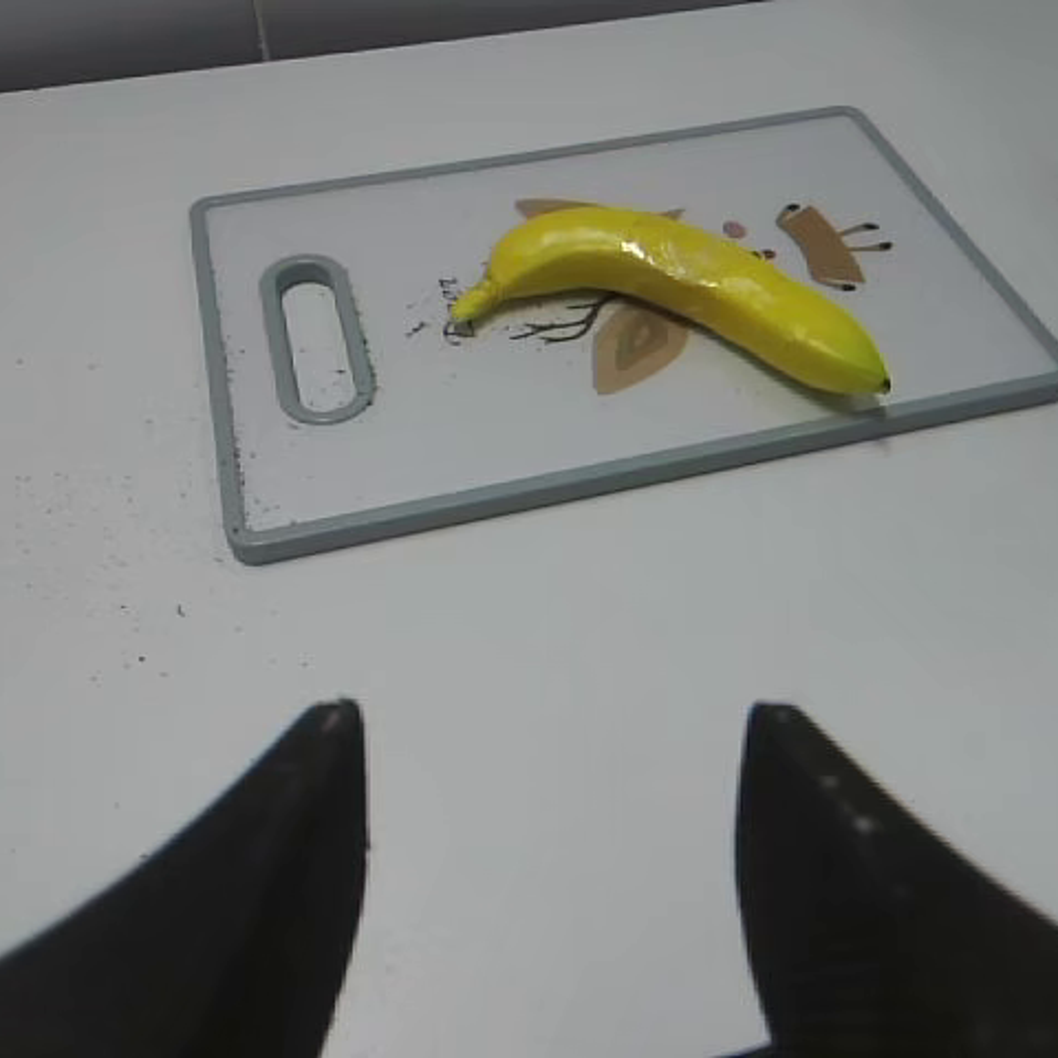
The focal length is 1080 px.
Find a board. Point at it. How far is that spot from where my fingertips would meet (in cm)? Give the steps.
Where the fingertips would meet: at (553, 790), depth ≈ 12.0 cm
Board: at (276, 516), depth ≈ 42.4 cm
Forward = object depth - fingertip depth = 42.4 - 12.0 = 30.4 cm
Right of the fingertips ≈ -10.3 cm
Down from the fingertips ≈ -2.5 cm
Distance = √(forward² + right² + down²) = √(30.4² + (-10.3)² + (-2.5)²) = 32.2 cm
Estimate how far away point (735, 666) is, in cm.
38.2
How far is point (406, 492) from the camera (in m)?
0.429
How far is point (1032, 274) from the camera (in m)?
0.510
